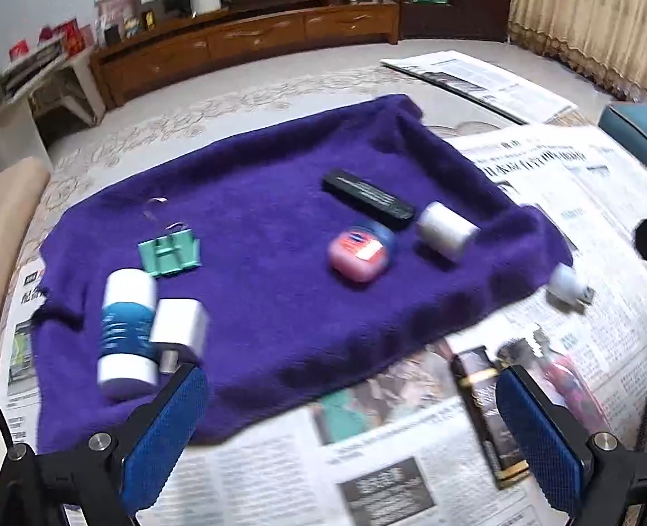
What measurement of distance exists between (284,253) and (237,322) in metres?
0.059

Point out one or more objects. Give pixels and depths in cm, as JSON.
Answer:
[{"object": "small white plug", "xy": [568, 286], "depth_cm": 18.4}, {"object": "blue-and-white bottle", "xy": [126, 328], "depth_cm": 16.9}, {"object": "purple towel", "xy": [268, 228], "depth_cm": 25.2}, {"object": "white cylinder", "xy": [444, 228], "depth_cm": 20.7}, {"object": "white charger", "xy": [180, 325], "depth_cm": 17.6}, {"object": "green binder clip", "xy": [169, 254], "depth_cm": 22.8}]

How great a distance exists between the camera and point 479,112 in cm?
37.1

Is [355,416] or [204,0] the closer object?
[355,416]

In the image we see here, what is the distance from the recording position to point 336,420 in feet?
0.545

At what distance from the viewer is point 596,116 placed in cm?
128.3

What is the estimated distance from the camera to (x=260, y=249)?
23.9 centimetres

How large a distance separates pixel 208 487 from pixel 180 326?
89mm

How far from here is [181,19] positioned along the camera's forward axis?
1402 millimetres

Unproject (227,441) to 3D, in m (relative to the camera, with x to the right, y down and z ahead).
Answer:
(-0.053, 0.094, 0.161)

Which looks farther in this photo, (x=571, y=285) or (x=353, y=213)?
(x=353, y=213)

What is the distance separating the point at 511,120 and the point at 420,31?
212.8 centimetres

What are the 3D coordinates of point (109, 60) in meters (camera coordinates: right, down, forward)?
(-1.220, -1.121, 1.405)

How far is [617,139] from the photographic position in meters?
0.589

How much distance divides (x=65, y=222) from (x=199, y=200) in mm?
128

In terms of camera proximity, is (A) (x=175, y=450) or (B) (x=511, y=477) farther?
(B) (x=511, y=477)

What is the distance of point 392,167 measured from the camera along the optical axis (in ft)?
0.948

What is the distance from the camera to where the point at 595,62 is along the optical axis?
146.7 cm
